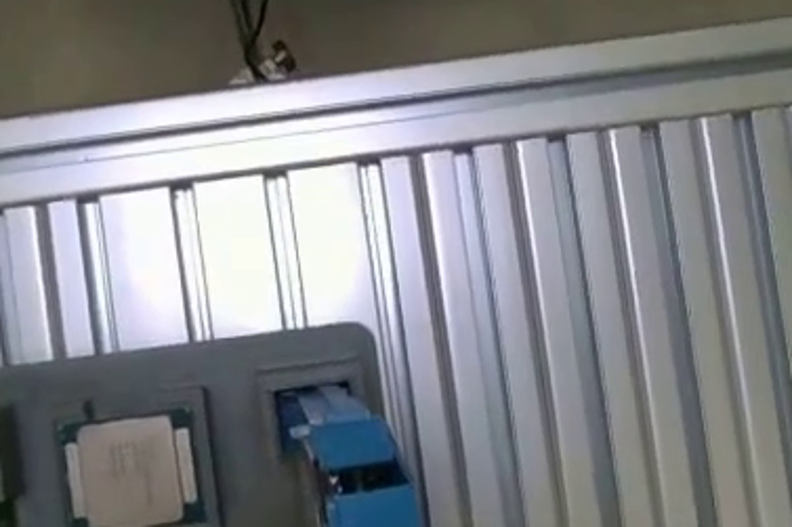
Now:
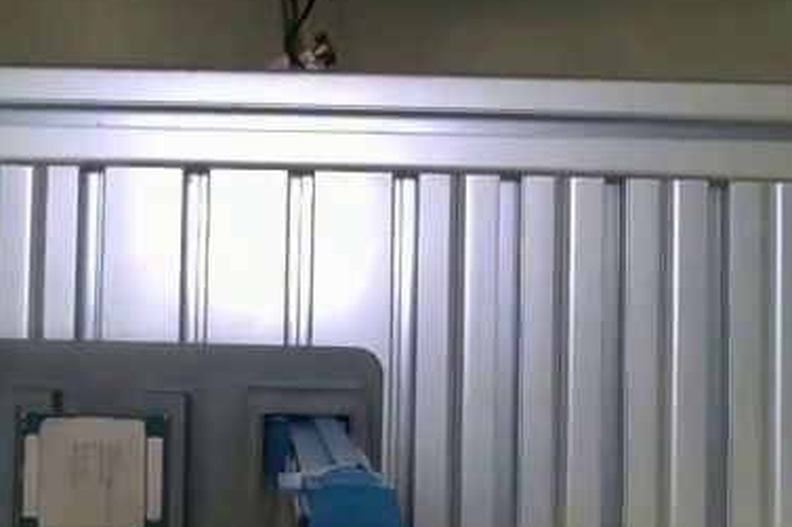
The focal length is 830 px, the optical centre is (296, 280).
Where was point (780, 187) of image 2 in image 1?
[705, 122]
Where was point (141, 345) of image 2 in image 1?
[156, 350]
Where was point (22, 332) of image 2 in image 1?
[47, 355]
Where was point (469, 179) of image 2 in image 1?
[426, 157]
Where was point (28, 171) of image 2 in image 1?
[30, 210]
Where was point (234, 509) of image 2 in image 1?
[261, 482]
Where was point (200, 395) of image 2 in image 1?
[215, 386]
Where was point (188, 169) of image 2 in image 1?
[172, 186]
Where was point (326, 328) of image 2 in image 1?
[319, 309]
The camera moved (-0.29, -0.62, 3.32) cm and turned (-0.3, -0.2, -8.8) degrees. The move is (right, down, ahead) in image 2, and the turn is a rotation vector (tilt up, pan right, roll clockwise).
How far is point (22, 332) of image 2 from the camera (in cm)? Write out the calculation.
Match in image 1: (47, 355)
Lens distortion: small
Without the rotation = (47, 355) rotated by (0.3, 0.2, 8.8) degrees = (42, 312)
Shift in x = 42 - 22 = 20 px
Pixels from centre = 42 - 296 = -254 px
Depth = (focal length · move right - pixels from centre · move ahead) / shift = (830 · (-0.29) - (-254) · 3.32) / 20 = (-240.7 - (-843.28)) / 20 = 602.58 / 20 = 30.1 cm
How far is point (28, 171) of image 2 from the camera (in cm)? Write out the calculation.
Match in image 1: (30, 210)
Lens distortion: small
Without the rotation = (30, 210) rotated by (0.3, 0.2, 8.8) degrees = (47, 166)
Shift in x = 47 - 28 = 19 px
Pixels from centre = 47 - 296 = -249 px
Depth = (focal length · move right - pixels from centre · move ahead) / shift = (830 · (-0.29) - (-249) · 3.32) / 19 = (-240.7 - (-826.68)) / 19 = 585.98 / 19 = 30.8 cm
